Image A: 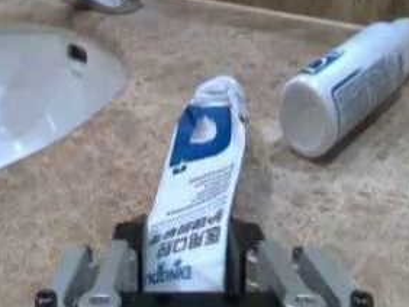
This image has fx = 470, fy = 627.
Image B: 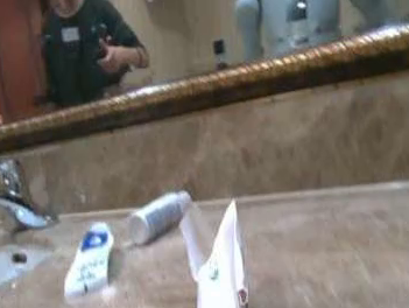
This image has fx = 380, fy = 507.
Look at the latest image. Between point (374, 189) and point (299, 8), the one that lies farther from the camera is point (299, 8).
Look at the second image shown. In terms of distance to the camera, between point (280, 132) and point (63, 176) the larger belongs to point (63, 176).
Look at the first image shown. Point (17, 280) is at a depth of 23.1 centimeters.
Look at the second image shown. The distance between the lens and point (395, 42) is 56.5 centimeters.
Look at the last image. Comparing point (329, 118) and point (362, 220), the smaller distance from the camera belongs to point (362, 220).
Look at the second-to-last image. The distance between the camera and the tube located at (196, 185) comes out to 21.9 centimeters.
